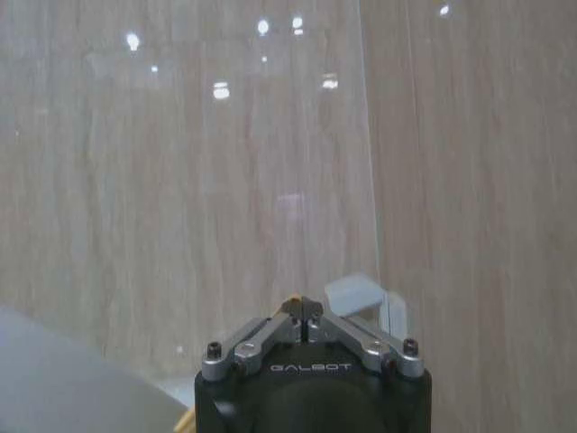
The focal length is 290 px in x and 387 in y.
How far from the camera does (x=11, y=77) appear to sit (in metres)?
0.674

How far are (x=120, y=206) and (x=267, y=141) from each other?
1.194ft

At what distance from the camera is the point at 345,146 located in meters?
0.670

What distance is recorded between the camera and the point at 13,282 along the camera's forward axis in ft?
2.207

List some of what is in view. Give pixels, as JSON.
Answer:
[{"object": "lid", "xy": [64, 383]}]

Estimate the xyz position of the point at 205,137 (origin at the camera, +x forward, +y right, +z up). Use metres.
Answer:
(0.674, -0.201, 0.146)

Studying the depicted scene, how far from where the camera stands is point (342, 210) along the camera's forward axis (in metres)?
0.672

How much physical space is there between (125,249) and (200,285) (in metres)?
0.188

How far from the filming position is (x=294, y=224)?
0.676m

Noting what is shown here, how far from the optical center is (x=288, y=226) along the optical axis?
0.676m

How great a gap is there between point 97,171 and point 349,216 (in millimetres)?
594

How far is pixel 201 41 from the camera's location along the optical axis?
2.202 ft

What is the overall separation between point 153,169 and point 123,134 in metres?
0.092

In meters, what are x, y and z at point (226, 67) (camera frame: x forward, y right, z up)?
(0.672, -0.150, 0.269)

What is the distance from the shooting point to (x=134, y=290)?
67.6 cm
